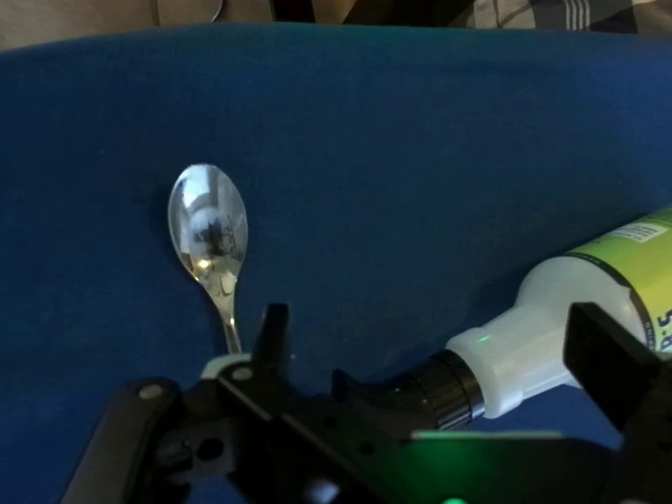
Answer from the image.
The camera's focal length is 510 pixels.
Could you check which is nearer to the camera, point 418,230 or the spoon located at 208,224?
The spoon located at 208,224
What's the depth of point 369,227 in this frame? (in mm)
258 mm
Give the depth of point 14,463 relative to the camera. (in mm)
205 mm
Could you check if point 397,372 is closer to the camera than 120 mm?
No
